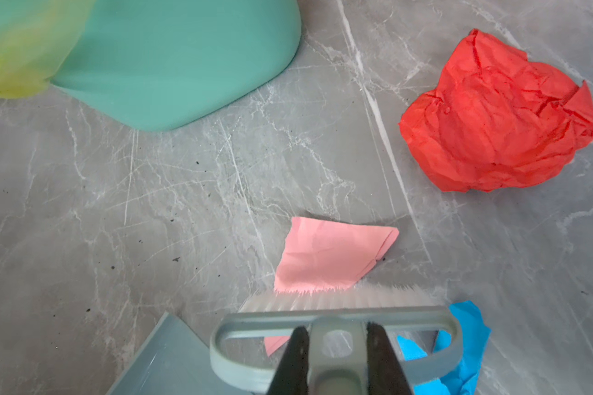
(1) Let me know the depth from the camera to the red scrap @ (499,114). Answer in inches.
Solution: 8.0 inches.
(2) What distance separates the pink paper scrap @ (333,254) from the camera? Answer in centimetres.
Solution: 21.0 centimetres.
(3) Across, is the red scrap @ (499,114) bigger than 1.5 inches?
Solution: Yes.
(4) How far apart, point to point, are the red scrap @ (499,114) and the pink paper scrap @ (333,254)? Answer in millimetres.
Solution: 141 millimetres.
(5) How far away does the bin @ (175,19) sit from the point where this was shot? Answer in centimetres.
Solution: 17.9 centimetres.
